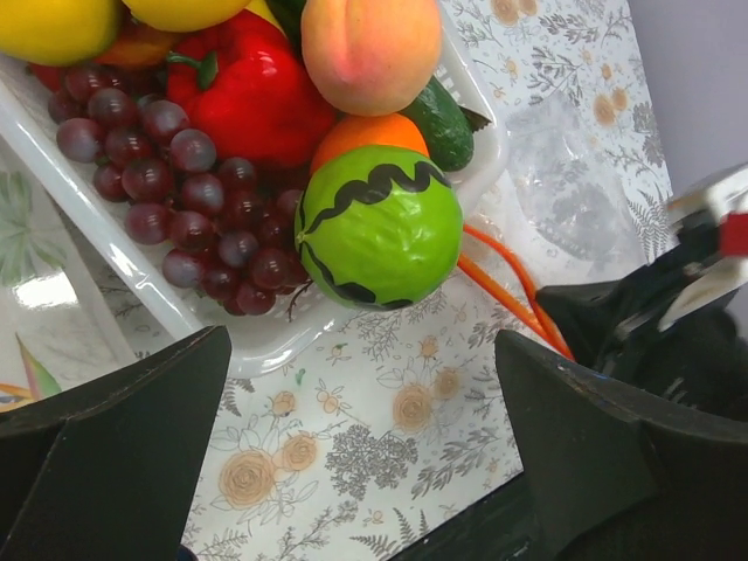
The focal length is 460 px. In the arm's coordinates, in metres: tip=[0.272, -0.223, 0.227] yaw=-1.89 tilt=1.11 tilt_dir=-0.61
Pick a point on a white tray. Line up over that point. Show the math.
White tray: at (265, 341)
Spot straight below the gripper: (264, 345)
Gap right in the image: about 0.002 m
Gap up in the image: about 0.002 m
Image right, in the arm's axes = (cos(yaw), sin(yaw)) = (cos(-1.89), sin(-1.89)) = (-0.314, -0.949)
Image up, in the arm's axes = (-sin(yaw), cos(yaw)) = (0.949, -0.314)
Move = gap right * image right + gap up * image up = 0.002 * (-0.314, -0.949) + 0.002 * (0.949, -0.314) = (0.001, -0.003) m
Goal = tip + move = (0.272, -0.223) + (0.001, -0.003) = (0.273, -0.226) m
Distance to move = sqrt(0.001^2 + (-0.003)^2) = 0.003 m
Lined up before moving (within 0.02 m)? 0.003 < 0.02, so yes
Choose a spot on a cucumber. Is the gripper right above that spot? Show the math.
Cucumber: at (448, 125)
Spot straight below the gripper: (264, 345)
Gap right in the image: about 0.117 m
Gap up in the image: about 0.147 m
Image right, in the arm's axes = (cos(yaw), sin(yaw)) = (cos(-1.89), sin(-1.89)) = (-0.314, -0.949)
Image up, in the arm's axes = (-sin(yaw), cos(yaw)) = (0.949, -0.314)
Move = gap right * image right + gap up * image up = 0.117 * (-0.314, -0.949) + 0.147 * (0.949, -0.314) = (0.103, -0.157) m
Goal = tip + move = (0.272, -0.223) + (0.103, -0.157) = (0.375, -0.380) m
Distance to move = sqrt(0.103^2 + (-0.157)^2) = 0.188 m
Lined up (within 0.02 m)? 0.188 >= 0.02, so no
